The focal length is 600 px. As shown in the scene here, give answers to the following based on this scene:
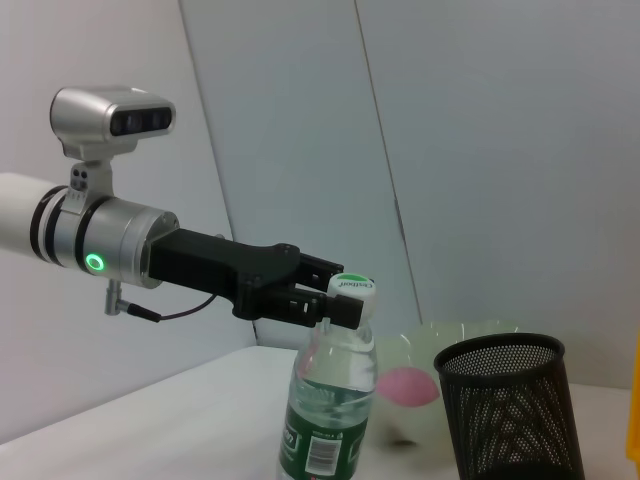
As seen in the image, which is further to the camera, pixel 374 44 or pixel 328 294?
pixel 374 44

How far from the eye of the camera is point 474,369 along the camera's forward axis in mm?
430

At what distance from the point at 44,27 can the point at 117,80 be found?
11.6 centimetres

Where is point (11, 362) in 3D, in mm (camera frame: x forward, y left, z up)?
(810, 417, -161)

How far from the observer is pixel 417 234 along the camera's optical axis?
2.251ft

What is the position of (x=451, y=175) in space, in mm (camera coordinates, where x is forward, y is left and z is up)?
(629, -129, 68)

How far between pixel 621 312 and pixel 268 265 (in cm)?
32.0

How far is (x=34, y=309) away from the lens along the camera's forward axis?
83.0 cm

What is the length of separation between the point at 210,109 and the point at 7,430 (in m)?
0.544

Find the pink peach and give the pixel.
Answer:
(409, 386)

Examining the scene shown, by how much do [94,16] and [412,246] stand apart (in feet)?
1.926

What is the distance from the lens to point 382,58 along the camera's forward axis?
2.186 feet

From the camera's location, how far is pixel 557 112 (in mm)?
528

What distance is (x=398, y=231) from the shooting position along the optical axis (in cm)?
70.8

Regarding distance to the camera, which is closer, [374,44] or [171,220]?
[171,220]

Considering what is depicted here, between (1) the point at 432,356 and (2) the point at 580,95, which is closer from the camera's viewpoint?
(2) the point at 580,95

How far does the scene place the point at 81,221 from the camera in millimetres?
406

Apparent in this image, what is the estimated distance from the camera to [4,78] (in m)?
0.818
